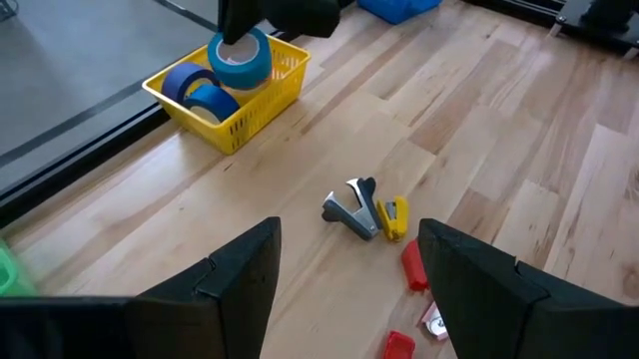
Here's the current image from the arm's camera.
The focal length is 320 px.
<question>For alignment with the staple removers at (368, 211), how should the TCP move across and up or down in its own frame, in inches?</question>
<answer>right: 1.3 inches, down: 2.8 inches</answer>
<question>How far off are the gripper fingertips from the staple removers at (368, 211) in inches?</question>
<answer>7.4 inches</answer>
